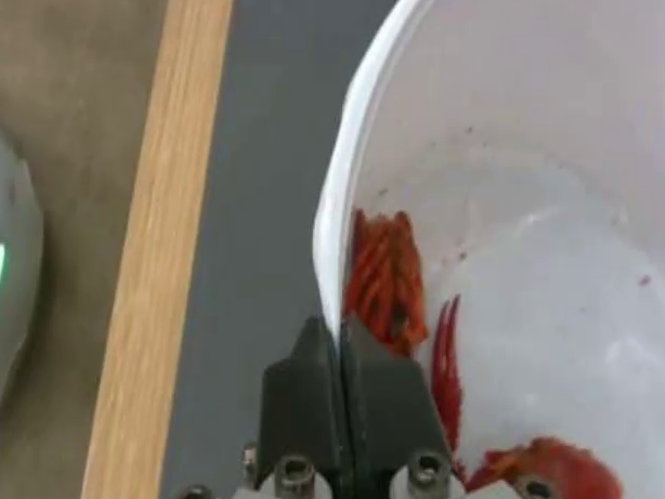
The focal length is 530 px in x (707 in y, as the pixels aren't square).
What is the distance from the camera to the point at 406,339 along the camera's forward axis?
182 millimetres

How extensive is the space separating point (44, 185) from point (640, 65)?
1068mm

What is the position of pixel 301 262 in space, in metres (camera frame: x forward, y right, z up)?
(0.240, -0.015, -0.005)

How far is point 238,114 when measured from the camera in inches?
9.97

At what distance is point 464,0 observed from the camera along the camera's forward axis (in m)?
0.187

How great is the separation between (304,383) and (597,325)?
0.171 m

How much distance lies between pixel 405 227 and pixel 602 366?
105 millimetres

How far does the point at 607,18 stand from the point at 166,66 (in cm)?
19.0

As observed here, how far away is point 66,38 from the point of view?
1.099 metres

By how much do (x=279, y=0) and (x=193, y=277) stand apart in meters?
0.117

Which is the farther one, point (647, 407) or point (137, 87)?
point (137, 87)

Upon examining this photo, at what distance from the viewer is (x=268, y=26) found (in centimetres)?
26.7

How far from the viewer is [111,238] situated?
1.022 m

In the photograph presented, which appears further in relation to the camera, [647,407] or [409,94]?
[647,407]

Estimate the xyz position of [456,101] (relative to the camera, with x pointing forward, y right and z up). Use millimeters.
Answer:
(211, 47, 42)

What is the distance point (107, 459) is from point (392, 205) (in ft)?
0.461

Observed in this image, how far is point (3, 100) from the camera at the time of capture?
1.049m

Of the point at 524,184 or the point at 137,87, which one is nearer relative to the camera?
the point at 524,184

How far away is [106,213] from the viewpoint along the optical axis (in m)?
1.030

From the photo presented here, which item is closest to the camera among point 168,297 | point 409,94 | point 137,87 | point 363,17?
point 409,94

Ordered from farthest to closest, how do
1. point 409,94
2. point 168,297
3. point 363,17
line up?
point 363,17 > point 168,297 > point 409,94

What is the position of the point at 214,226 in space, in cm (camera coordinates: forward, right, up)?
(23.9, -5.4, 0.7)

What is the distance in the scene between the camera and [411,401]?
110mm
